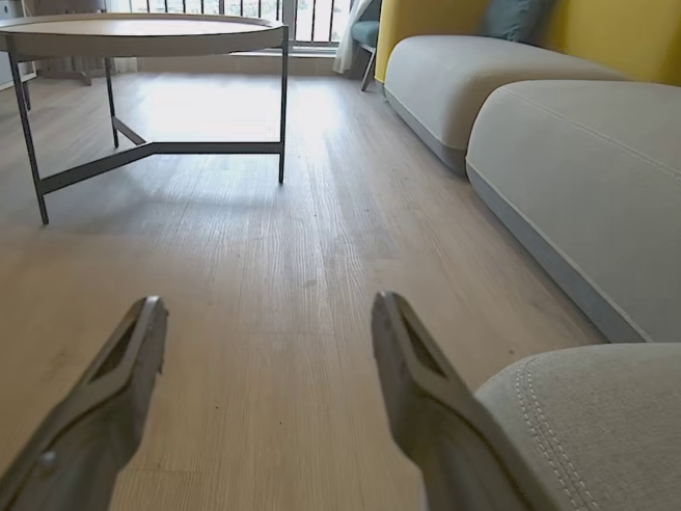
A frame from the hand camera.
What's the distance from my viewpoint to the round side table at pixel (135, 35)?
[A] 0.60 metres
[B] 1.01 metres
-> B
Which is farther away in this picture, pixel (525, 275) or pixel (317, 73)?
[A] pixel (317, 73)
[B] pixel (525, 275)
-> A
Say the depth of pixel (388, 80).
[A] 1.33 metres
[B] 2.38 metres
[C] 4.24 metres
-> B
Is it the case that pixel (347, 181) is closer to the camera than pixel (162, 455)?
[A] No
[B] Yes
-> A
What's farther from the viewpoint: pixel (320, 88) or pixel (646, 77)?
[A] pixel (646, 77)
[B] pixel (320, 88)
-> B
